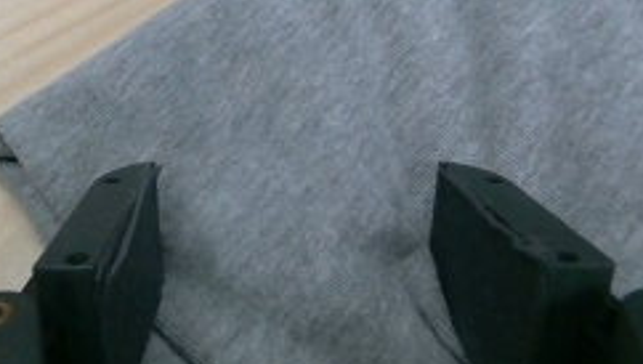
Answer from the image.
Prompt: Find the distance between the surface at x=312, y=248 and the camera. Answer in a sentence.
Response: The surface at x=312, y=248 is at a depth of 9.3 centimeters.

Prompt: How far away does the surface at x=559, y=54 sit from the point where this was shot? Answer in a sentence.
Response: The scene depth at the surface at x=559, y=54 is 12.8 centimeters.

Prompt: Please estimate how far the cloth seen at x=431, y=49 lies from the surface at x=107, y=89. Answer in a sentence.
Response: The actual distance between the cloth seen at x=431, y=49 and the surface at x=107, y=89 is close to 6.7 centimeters.

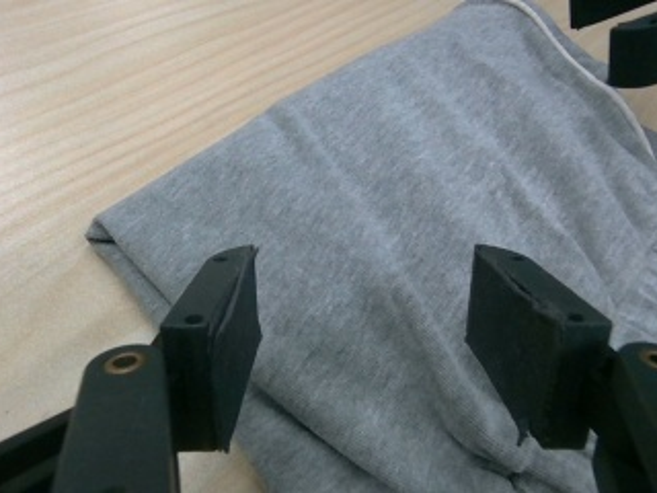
Prompt: Find the distance between the grey cloth seen at x=409, y=175 and the camera. Answer in a sentence.
Response: The grey cloth seen at x=409, y=175 is at a depth of 16.3 centimeters.

Prompt: How far away does the surface at x=251, y=114 sit from the point where this was shot? Answer in a sentence.
Response: The scene depth at the surface at x=251, y=114 is 20.2 centimeters.

Prompt: Please estimate how far the surface at x=216, y=165 lies from the grey cloth seen at x=409, y=175. Answer in a sentence.
Response: The actual distance between the surface at x=216, y=165 and the grey cloth seen at x=409, y=175 is close to 6.9 centimeters.

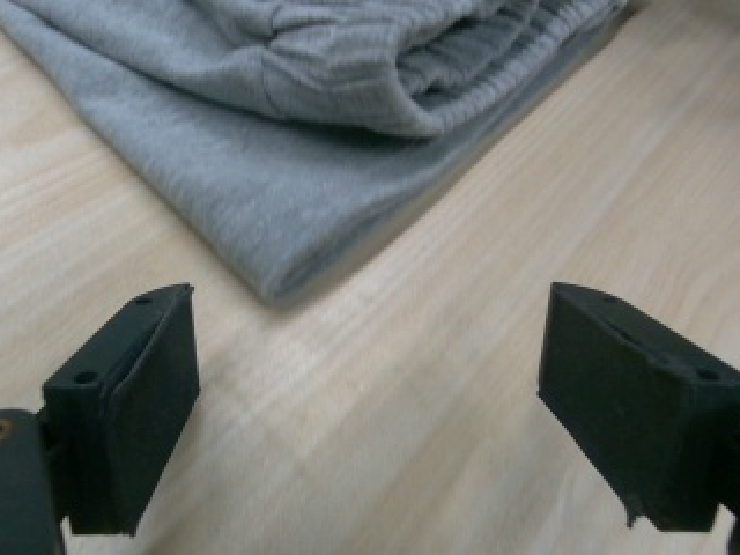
Prompt: Find the distance between the surface at x=556, y=526 and the camera. Answer in a sentence.
Response: The surface at x=556, y=526 is at a depth of 11.0 centimeters.

Prompt: How far away does the grey cloth seen at x=304, y=149 sit from the point where this was shot? Answer in a sentence.
Response: The scene depth at the grey cloth seen at x=304, y=149 is 14.0 centimeters.

Prompt: Please estimate how far the grey cloth seen at x=304, y=149 lies from the surface at x=151, y=257. Answer in a sentence.
Response: The actual distance between the grey cloth seen at x=304, y=149 and the surface at x=151, y=257 is close to 5.1 centimeters.

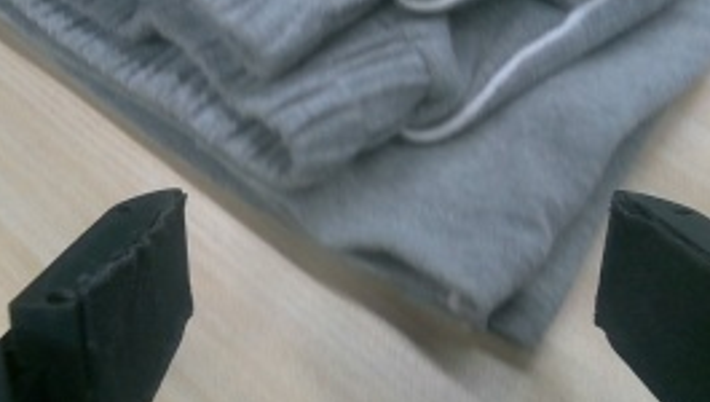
Prompt: Find the distance between the surface at x=108, y=46 and the camera. Answer in a sentence.
Response: The surface at x=108, y=46 is at a depth of 15.6 centimeters.

Prompt: How far away does the grey cloth seen at x=416, y=62 sit from the point where this was shot? Answer in a sentence.
Response: The scene depth at the grey cloth seen at x=416, y=62 is 13.5 centimeters.

Prompt: Please estimate how far the grey cloth seen at x=416, y=62 lies from the surface at x=668, y=314. Answer in a sentence.
Response: The actual distance between the grey cloth seen at x=416, y=62 and the surface at x=668, y=314 is close to 7.8 centimeters.

